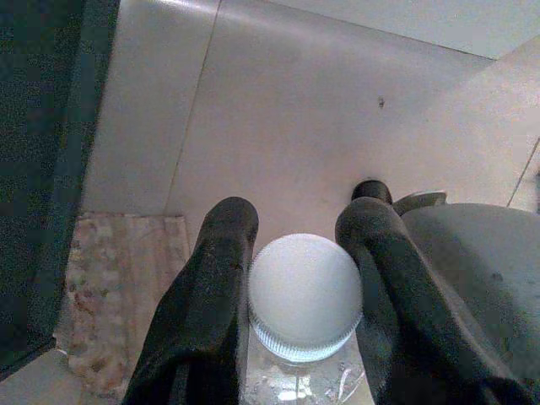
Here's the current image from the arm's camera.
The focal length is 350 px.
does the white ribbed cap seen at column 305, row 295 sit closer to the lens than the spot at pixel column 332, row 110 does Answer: yes
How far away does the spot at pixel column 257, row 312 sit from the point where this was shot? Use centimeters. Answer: Approximately 7.5 cm.
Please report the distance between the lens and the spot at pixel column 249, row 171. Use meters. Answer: The camera is 0.646 m from the spot at pixel column 249, row 171.
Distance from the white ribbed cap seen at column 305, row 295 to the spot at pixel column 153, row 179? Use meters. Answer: Roughly 0.644 m in a straight line.
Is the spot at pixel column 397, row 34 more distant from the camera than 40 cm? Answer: yes
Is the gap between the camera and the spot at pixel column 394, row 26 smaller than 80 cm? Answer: yes
